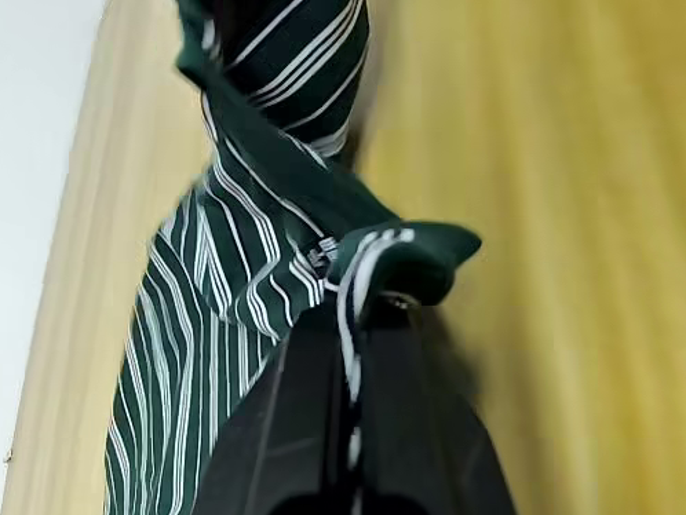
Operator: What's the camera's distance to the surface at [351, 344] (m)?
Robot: 0.070
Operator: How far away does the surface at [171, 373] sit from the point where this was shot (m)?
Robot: 0.265
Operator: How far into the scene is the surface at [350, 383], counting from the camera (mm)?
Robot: 66
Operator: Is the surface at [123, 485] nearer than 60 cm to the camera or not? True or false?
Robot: True
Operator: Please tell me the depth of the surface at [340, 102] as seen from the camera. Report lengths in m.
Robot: 0.169
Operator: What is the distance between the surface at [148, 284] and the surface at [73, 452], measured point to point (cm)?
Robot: 21.8
